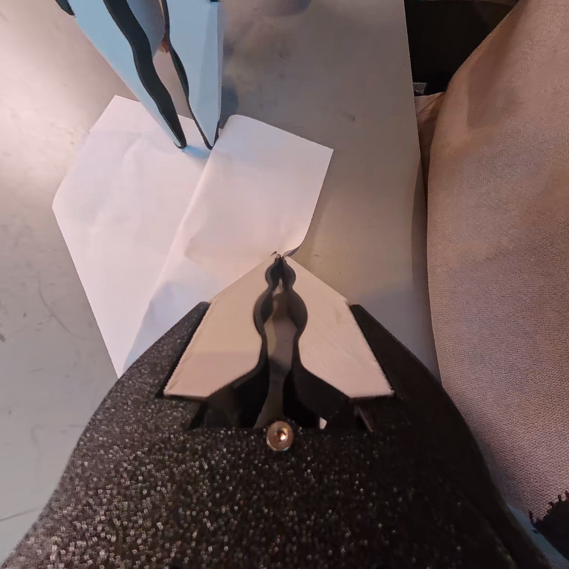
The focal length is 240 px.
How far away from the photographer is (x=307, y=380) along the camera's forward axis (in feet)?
0.230

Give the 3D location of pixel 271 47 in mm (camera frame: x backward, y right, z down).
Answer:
(-178, -10, -177)

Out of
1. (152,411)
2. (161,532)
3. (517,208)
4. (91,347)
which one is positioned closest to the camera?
(161,532)

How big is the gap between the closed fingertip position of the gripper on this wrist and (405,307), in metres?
0.084

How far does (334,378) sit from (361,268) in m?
0.103

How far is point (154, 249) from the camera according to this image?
150mm

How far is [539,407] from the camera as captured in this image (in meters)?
0.102

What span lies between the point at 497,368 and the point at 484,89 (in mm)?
161

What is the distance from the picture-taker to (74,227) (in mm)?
149

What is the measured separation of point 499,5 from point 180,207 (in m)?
0.438

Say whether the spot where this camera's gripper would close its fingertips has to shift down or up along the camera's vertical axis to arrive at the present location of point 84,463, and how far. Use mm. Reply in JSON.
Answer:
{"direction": "down", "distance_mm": 52}

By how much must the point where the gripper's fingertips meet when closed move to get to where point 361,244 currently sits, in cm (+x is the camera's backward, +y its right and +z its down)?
(-0.7, 5.2, -1.3)

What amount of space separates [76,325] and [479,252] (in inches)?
9.05

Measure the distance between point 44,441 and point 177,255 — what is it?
0.124m

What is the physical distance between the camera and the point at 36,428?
131mm

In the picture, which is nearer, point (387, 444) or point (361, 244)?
point (387, 444)

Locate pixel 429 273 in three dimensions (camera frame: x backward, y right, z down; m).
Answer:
(-0.149, 0.091, -0.007)

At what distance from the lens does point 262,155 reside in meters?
0.165

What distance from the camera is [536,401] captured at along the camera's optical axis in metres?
0.102

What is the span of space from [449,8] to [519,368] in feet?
1.312

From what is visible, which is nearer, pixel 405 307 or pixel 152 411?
pixel 152 411

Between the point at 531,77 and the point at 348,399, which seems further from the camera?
the point at 531,77

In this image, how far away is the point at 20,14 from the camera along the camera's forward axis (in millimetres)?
168

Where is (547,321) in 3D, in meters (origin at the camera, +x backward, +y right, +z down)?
(-0.101, 0.112, 0.016)

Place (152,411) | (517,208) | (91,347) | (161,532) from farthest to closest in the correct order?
(91,347)
(517,208)
(152,411)
(161,532)

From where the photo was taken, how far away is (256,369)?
2.78 inches

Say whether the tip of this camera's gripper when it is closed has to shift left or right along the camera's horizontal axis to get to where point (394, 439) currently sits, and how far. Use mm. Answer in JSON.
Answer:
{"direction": "right", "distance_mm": 25}
